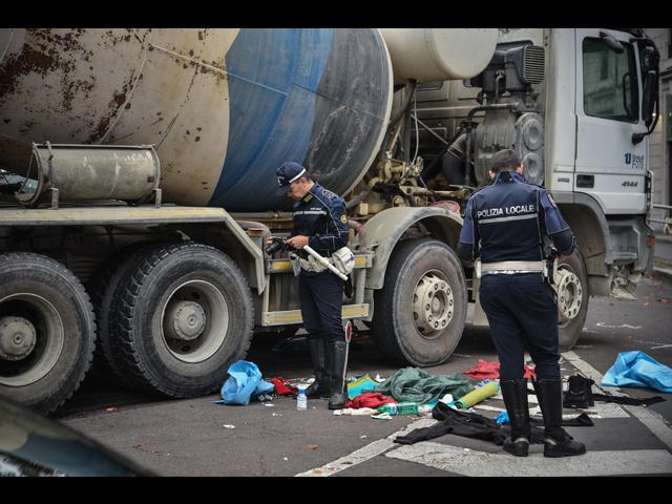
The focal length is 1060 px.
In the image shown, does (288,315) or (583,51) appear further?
(583,51)

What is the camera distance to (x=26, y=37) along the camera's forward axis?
669 centimetres

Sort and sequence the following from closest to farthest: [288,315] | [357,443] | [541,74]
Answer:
[357,443], [288,315], [541,74]

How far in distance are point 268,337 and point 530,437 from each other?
16.1 ft

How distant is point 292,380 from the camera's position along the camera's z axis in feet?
28.3

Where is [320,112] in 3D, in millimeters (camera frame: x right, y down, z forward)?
(-124, -1131, 8641)

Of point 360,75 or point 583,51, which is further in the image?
point 583,51

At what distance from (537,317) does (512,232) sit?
0.53m

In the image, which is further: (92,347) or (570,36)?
(570,36)

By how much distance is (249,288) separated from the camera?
8.12 m

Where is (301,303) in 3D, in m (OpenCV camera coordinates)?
(-0.26, 0.39, 8.03)

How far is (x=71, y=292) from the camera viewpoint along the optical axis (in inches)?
267

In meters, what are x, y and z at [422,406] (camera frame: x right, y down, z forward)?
(0.61, 1.09, 7.48)

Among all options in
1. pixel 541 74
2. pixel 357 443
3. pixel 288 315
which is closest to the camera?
pixel 357 443

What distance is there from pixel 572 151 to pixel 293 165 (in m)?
3.89

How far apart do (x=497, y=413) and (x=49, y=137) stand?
361cm

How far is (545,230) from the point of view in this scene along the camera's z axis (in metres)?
6.37

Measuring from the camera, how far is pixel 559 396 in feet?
20.7

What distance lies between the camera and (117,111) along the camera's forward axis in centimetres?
732

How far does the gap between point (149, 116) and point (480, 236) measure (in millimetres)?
2544

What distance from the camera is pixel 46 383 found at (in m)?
6.67

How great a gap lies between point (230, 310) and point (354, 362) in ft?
7.42

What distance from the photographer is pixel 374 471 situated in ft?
18.7
